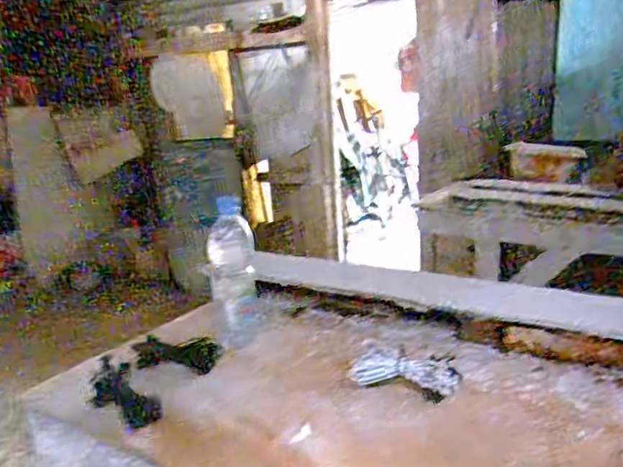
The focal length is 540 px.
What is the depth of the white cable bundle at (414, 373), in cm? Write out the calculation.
Endpoints: (350, 369), (460, 381)
True size ≈ 14.8 cm
Apparent size = √((460 - 350)² + (381 - 369)²) = 111 px
Depth = focal length · true size / apparent size = 540 · 14.8 / 111 = 72.0 cm
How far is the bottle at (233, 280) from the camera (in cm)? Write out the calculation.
Endpoints: (227, 194), (236, 347)
True size ≈ 24.1 cm
Apparent size = √((236 - 227)² + (347 - 194)²) = 153 px
Depth = focal length · true size / apparent size = 540 · 24.1 / 153 = 85.1 cm
